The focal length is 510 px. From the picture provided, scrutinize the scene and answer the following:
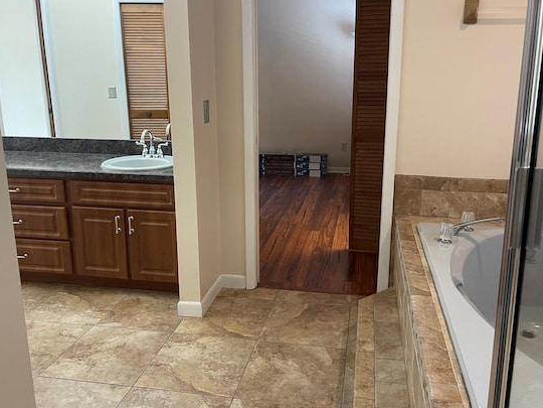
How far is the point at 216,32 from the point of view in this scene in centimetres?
287

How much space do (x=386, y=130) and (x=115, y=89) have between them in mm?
1801

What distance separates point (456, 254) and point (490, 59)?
1047 millimetres

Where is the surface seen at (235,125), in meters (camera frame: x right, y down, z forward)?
(-0.21, -0.46, 2.99)

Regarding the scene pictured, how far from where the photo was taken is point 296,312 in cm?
293

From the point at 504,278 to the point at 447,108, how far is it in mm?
1920

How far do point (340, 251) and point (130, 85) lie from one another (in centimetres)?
193

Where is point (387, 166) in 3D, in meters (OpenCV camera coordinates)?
(0.65, -0.21, 2.84)

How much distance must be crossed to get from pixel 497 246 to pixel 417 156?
25.6 inches

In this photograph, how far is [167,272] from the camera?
3.03m

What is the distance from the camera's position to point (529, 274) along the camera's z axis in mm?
979

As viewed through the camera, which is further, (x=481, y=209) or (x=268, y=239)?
(x=268, y=239)

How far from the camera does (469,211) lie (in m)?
2.81

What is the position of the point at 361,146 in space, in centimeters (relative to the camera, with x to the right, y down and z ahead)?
(65, -41, 365)

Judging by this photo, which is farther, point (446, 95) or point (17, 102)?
point (17, 102)

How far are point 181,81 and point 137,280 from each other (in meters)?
1.26

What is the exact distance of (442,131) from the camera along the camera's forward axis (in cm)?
275

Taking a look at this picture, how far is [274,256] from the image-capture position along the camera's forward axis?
3815mm

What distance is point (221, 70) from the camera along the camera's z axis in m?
2.93

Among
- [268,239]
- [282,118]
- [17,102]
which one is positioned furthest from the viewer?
[282,118]

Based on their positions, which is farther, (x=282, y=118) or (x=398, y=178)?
(x=282, y=118)

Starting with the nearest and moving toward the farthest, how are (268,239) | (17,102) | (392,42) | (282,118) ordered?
(392,42) → (17,102) → (268,239) → (282,118)

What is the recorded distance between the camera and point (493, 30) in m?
2.56
